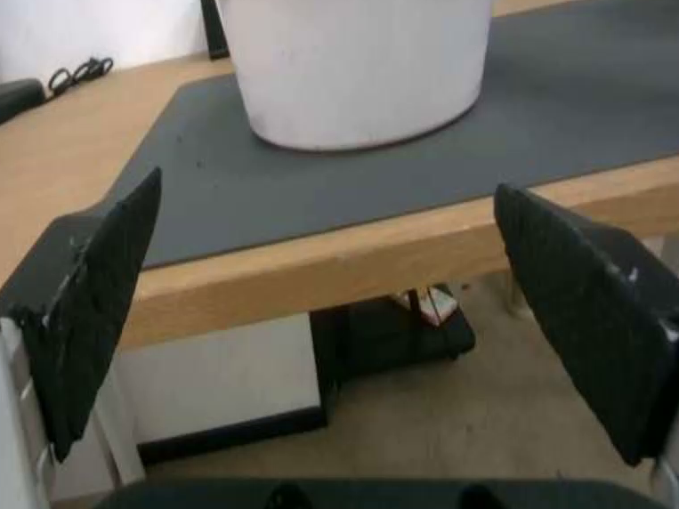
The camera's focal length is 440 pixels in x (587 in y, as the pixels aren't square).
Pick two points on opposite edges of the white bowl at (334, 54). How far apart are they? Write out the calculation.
Actual span ≈ 18.4 cm
Opposite edges: (236, 75), (490, 21)
Span in the image = √((490 - 236)² + (75 - 21)²) = 260 px
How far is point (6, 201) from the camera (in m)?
0.362
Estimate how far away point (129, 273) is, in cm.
11.0
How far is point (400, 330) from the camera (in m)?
1.243
